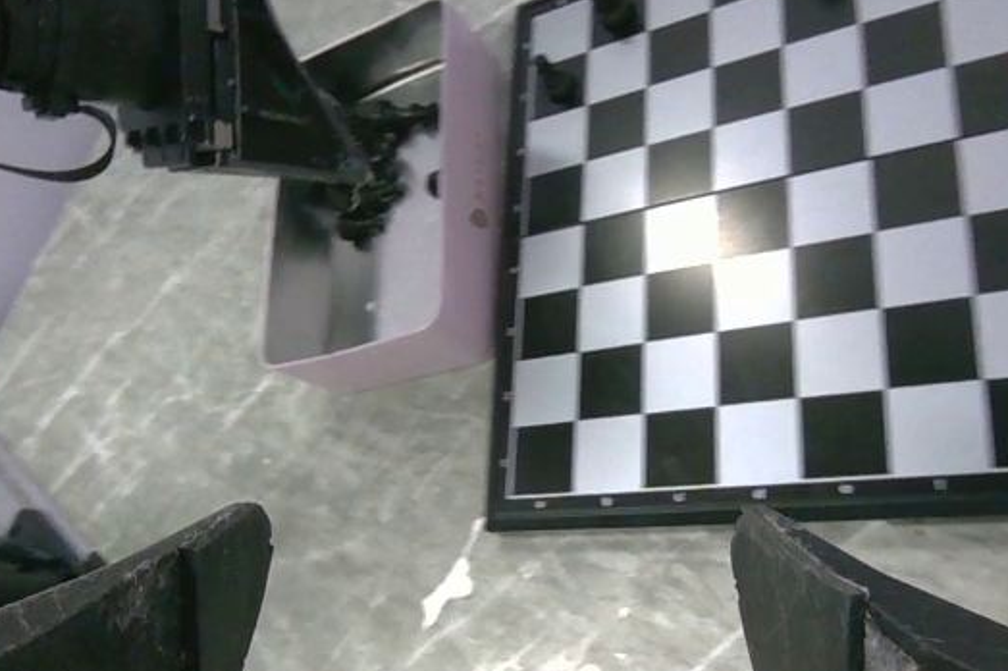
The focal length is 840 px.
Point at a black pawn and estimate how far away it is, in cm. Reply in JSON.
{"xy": [559, 83], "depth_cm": 41.3}
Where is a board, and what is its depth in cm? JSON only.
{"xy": [881, 301], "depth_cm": 31.2}
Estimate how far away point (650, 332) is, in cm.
35.8
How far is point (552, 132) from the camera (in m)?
0.41
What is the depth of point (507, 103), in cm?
46.0
